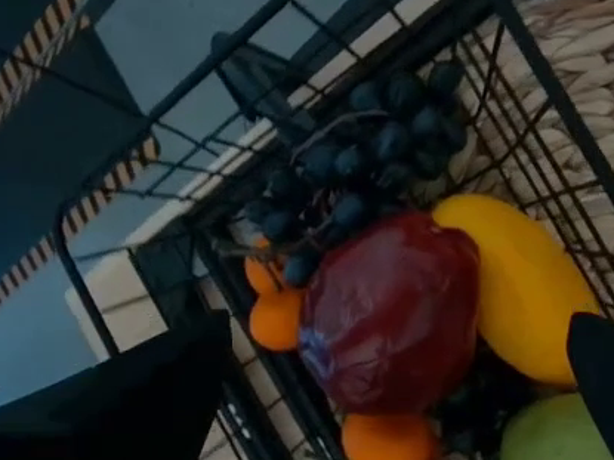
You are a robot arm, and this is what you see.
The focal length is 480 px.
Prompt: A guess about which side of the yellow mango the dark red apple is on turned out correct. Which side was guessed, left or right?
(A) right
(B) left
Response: (B)

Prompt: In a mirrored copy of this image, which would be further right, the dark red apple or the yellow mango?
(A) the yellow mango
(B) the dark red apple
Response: (B)

